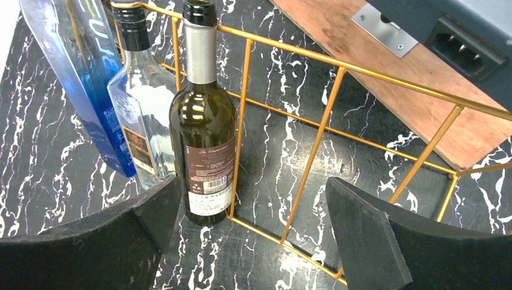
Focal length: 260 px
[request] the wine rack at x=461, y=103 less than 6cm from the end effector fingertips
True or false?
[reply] False
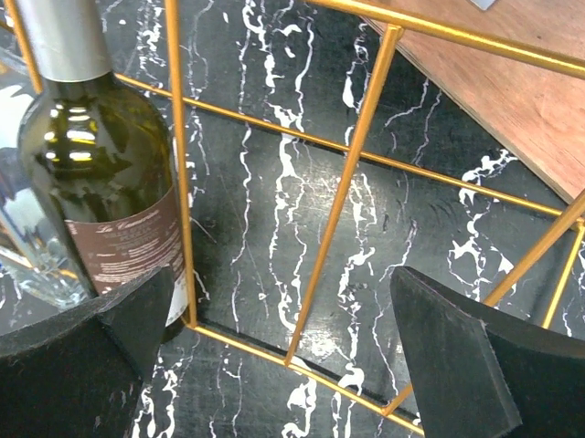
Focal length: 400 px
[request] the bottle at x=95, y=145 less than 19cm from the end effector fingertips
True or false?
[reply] True
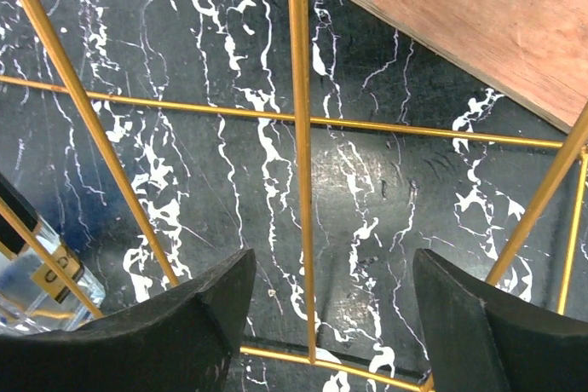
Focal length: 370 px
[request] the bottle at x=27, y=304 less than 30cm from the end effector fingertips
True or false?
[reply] True
